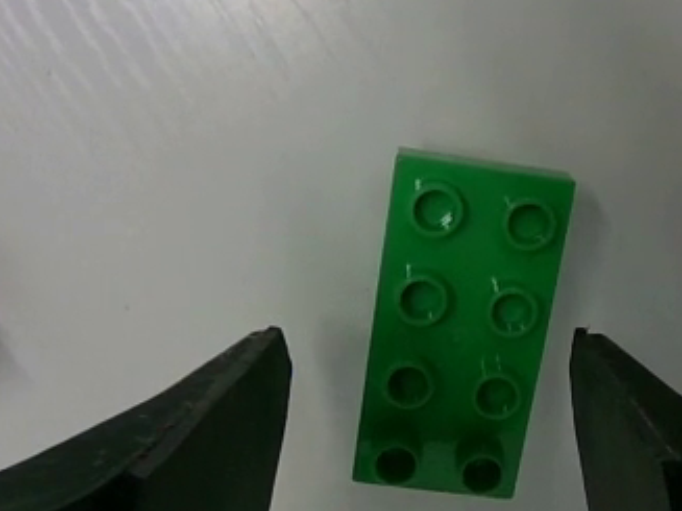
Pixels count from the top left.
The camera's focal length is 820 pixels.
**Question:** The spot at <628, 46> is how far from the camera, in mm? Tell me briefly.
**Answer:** The camera sees the spot at <628, 46> at a depth of 153 millimetres.

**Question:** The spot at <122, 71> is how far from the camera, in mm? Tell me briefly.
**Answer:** The camera sees the spot at <122, 71> at a depth of 165 millimetres.

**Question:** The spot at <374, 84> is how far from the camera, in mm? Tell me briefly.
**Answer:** The camera sees the spot at <374, 84> at a depth of 161 millimetres.

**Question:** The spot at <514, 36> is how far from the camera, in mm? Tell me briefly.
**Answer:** The camera sees the spot at <514, 36> at a depth of 155 millimetres.

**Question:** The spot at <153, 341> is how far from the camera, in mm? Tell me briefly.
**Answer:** The camera sees the spot at <153, 341> at a depth of 181 millimetres.

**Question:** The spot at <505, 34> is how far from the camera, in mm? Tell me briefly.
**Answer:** The camera sees the spot at <505, 34> at a depth of 155 millimetres.

